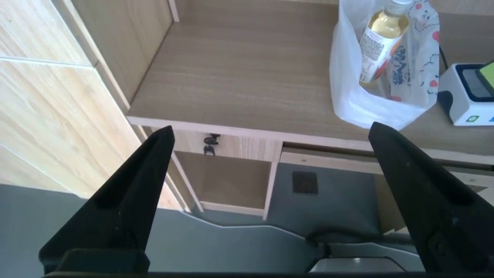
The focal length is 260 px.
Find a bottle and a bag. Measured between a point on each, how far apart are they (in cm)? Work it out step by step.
Bottle: at (387, 27), depth ≈ 42.8 cm
Bag: at (373, 106), depth ≈ 40.6 cm
Gap across the image ≈ 14.2 cm
Depth gap = 42.8 - 40.6 = 2.2 cm
Straight-line distance = √(gap across the image² + depth gap²) = √(14.2² + 2.2²) = 14.4 cm
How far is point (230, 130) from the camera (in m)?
0.475
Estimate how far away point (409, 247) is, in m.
0.998
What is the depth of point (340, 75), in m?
0.452
